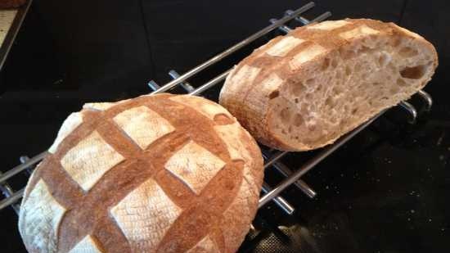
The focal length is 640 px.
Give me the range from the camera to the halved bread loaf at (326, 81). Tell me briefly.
64cm from the camera.
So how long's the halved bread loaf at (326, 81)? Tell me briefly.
Best guess, 22cm.
